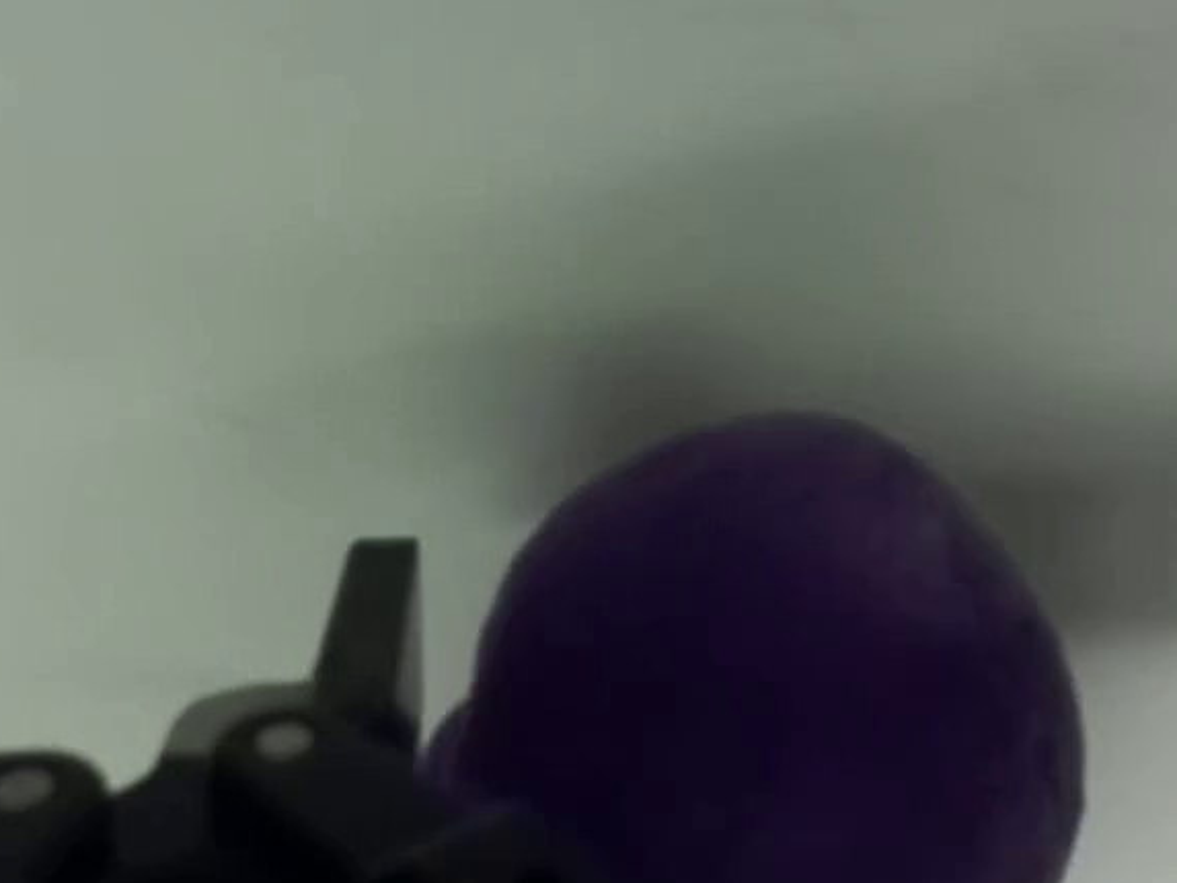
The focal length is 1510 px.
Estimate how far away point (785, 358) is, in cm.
18.2
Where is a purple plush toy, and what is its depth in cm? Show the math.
Pixel: (781, 672)
Opposite edges: (524, 548), (1077, 824)
Size in the image = √((1077 - 524)² + (824 - 548)²) = 618 px
Physical size ≈ 6.1 cm
Depth = focal length · physical size / size in the image = 1510 · 6.1 / 618 = 14.9 cm
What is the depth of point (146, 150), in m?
0.193
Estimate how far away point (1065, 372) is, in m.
0.175
